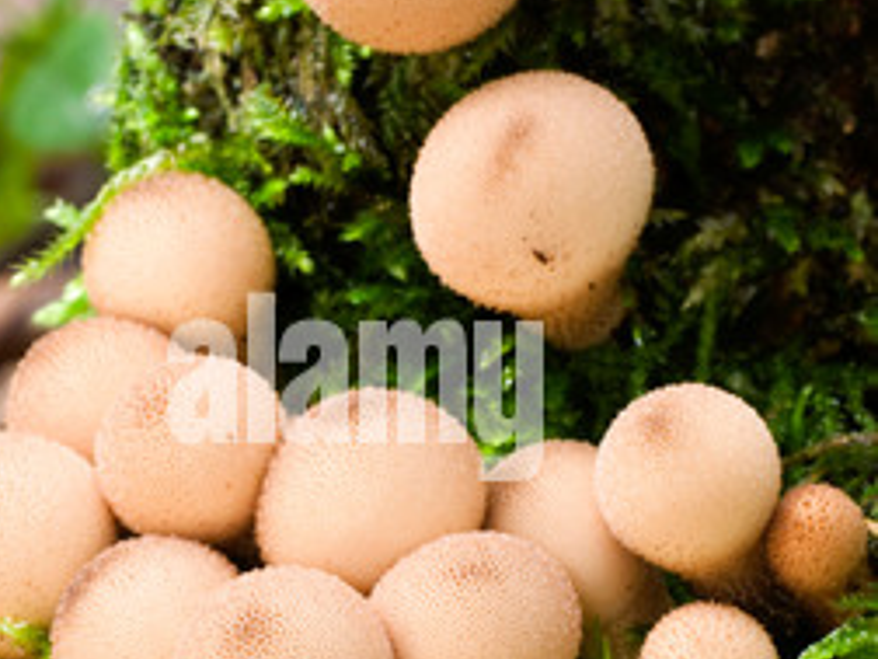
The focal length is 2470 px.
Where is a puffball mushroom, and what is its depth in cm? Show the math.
Position in the image: (534, 200)
Endpoints: (524, 71), (552, 339)
Apparent span = sqrt((552 - 524)^2 + (339 - 71)^2) = 269 px
Real span ≈ 3.0 cm
Distance from the camera = focal length * real span / apparent span = 2470 * 3.0 / 269 = 27.5 cm
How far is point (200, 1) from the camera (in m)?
0.325
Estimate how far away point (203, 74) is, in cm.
33.2
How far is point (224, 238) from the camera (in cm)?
30.0
